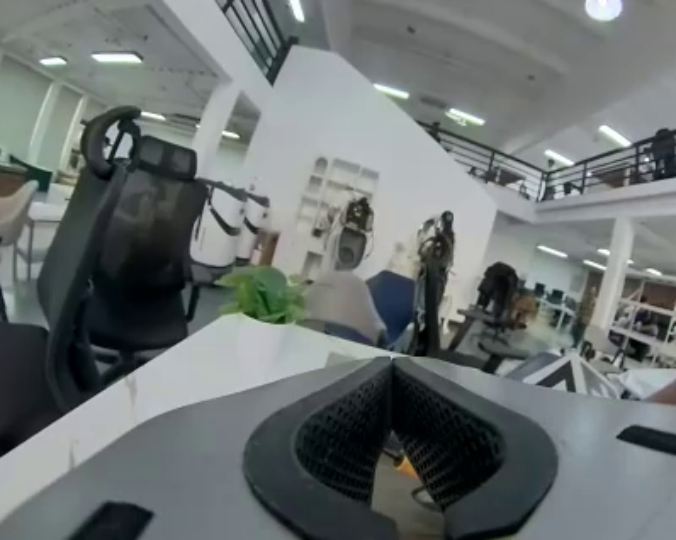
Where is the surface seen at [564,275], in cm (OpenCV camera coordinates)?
(571.8, 34.5, 504.9)

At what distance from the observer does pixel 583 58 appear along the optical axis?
2.567 metres

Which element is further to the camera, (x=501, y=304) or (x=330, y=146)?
(x=330, y=146)

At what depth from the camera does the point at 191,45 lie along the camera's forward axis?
1.878 m

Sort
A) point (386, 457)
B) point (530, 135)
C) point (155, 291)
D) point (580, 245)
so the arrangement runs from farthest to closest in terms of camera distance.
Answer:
1. point (530, 135)
2. point (580, 245)
3. point (155, 291)
4. point (386, 457)

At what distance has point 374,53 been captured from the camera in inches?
201.09

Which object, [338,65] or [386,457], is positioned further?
[338,65]

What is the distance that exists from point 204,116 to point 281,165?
117.3 cm

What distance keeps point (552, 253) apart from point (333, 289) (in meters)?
6.562

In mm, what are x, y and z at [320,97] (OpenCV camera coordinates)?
(-337, -2484, 3249)

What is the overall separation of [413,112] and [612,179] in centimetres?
569.2

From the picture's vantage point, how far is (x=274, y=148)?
11.038 feet

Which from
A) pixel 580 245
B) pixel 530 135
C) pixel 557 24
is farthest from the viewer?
pixel 530 135

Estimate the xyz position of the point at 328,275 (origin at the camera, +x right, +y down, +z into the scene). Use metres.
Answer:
(-0.048, 0.031, 1.313)

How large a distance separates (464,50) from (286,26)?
403.3cm

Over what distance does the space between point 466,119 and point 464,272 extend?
18.642ft

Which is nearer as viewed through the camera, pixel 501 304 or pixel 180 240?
pixel 180 240

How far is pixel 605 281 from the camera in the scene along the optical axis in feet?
8.012

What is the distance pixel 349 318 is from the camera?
51.09 inches

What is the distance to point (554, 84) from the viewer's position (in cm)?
362.2

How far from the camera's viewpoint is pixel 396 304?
1605 mm

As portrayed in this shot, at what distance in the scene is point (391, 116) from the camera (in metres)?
3.232

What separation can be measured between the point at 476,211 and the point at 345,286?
2.952 meters
